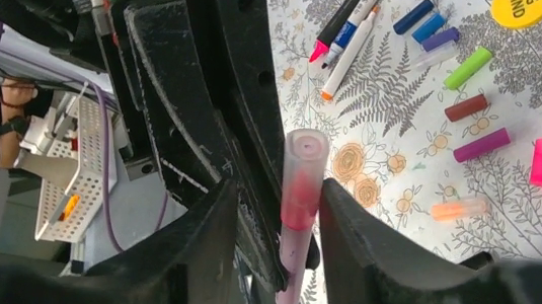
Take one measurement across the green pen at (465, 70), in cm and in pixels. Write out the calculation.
Real span ~ 4.2 cm
Opposite edges: (447, 88), (487, 50)
Apparent span = sqrt((487 - 447)**2 + (88 - 50)**2) = 55 px
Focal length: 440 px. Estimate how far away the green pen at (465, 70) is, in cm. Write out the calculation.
Distance from the camera = focal length * real span / apparent span = 440 * 4.2 / 55 = 33.6 cm
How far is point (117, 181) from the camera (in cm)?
89.4
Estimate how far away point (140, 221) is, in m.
0.742
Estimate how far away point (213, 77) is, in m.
0.185
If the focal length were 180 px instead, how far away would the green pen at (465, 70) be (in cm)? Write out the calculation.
Distance from the camera = focal length * real span / apparent span = 180 * 4.2 / 55 = 13.7 cm
